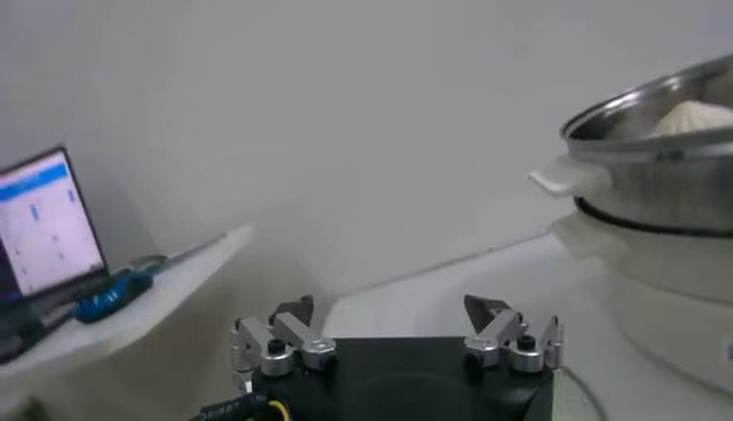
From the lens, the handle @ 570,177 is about 0.32 metres away.
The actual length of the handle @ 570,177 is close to 0.07 metres.
